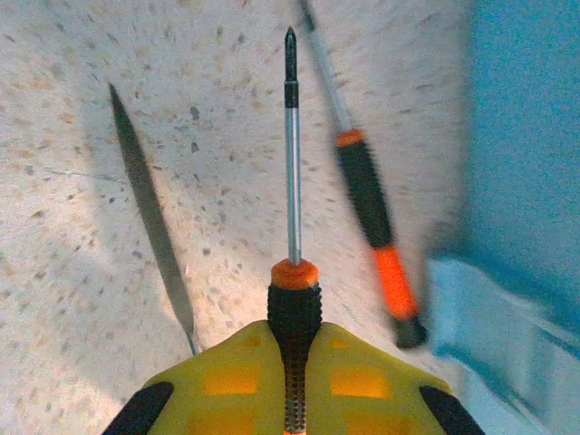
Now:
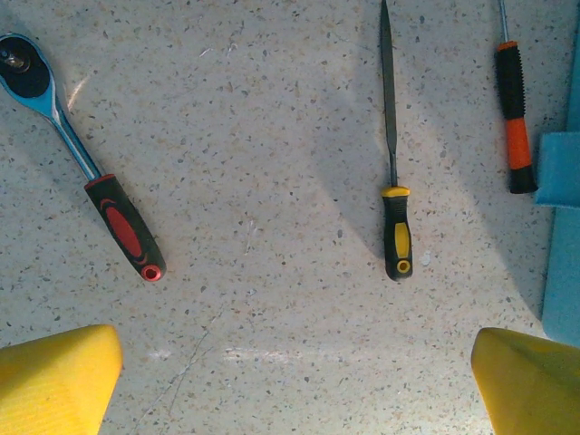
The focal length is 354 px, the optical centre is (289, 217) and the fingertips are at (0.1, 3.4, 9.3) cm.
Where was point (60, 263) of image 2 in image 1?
out of view
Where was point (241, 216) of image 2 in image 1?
out of view
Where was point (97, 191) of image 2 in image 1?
out of view
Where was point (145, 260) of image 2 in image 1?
out of view
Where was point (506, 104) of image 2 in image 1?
[365, 222]
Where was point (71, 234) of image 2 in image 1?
out of view
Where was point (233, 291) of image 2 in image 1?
out of view
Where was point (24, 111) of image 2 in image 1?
out of view
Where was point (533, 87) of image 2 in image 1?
[409, 183]
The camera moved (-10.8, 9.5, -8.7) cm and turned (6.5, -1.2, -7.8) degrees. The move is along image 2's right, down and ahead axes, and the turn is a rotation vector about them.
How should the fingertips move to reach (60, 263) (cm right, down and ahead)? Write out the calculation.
Match in image 1: out of view, so can't triangulate
Estimated depth: about 21.4 cm
Right of the camera: about -14.1 cm
Down from the camera: about 2.8 cm
From the fingertips = (right, down, depth) - fingertips = (-14.1, 2.8, 21.4) - (0.1, 3.4, 9.3) = (-14.2, -0.6, 12.1) cm
Between the fingers? no
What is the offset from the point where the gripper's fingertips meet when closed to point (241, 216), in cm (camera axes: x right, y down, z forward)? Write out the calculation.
Match in image 1: out of view, so can't triangulate
Estimated depth: about 22.2 cm
Right of the camera = (x - centre x) * depth / focal length = (241 - 289) * 22.2 / 354 = -3.0 cm
Down from the camera = (y - centre y) * depth / focal length = (216 - 217) * 22.2 / 354 = -0.1 cm
From the fingertips = (right, down, depth) - fingertips = (-3.0, -0.1, 22.2) - (0.1, 3.4, 9.3) = (-3.1, -3.5, 12.9) cm
Between the fingers? no
